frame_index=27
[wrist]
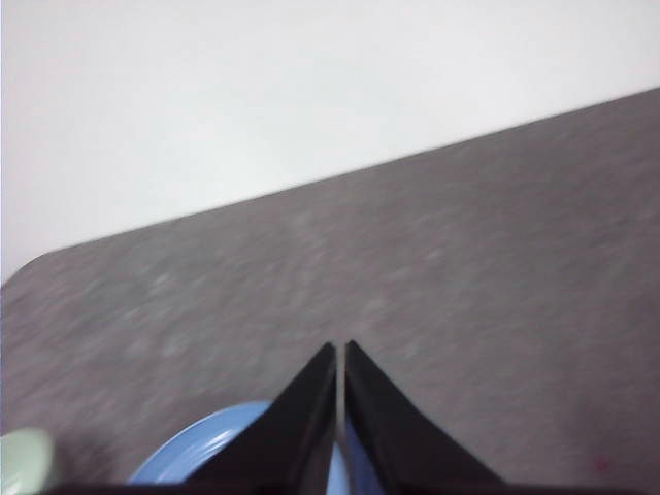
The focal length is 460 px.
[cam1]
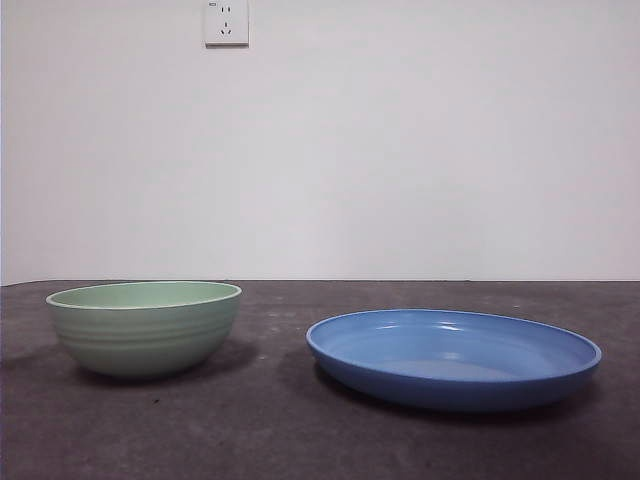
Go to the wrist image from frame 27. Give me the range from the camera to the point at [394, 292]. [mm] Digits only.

492

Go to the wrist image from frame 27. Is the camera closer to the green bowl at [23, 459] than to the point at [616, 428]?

No

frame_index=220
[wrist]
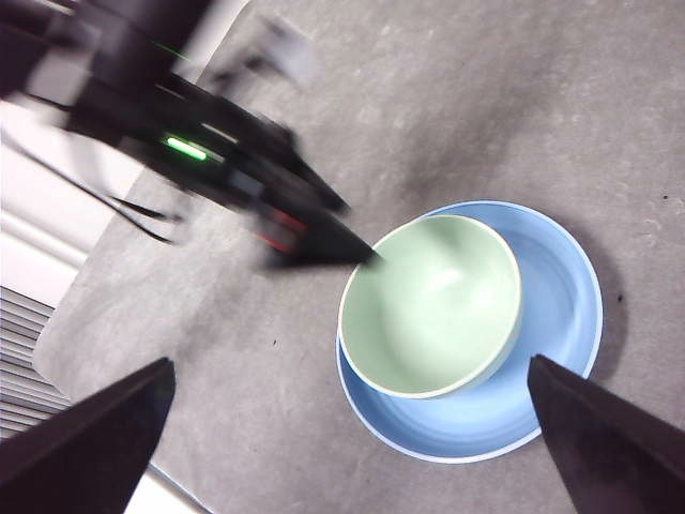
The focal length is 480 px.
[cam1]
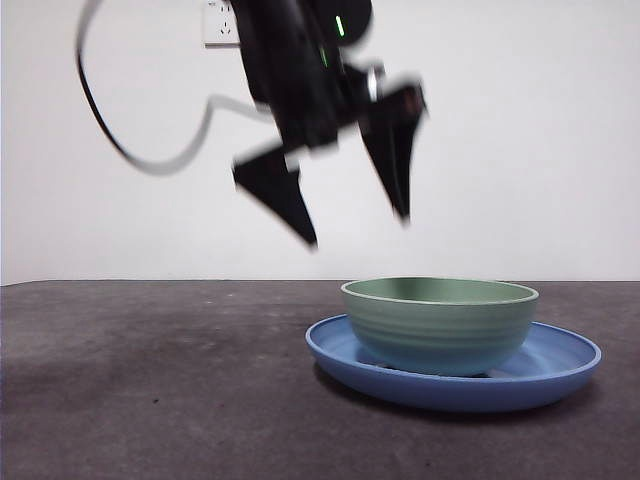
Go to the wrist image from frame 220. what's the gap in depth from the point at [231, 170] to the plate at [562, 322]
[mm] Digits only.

48

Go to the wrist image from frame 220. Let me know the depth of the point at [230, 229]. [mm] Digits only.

605

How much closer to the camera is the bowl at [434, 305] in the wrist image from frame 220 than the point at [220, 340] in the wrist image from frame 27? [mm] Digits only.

138

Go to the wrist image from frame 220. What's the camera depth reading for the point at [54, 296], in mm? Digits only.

1385

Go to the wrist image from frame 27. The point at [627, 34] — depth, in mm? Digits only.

602

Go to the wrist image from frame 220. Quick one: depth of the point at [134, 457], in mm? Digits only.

104

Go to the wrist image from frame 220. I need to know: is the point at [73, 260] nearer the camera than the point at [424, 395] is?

No

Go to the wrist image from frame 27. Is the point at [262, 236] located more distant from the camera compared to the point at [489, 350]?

Yes

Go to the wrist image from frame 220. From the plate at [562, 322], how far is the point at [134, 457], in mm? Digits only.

295

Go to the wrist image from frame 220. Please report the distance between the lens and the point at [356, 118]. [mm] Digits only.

573

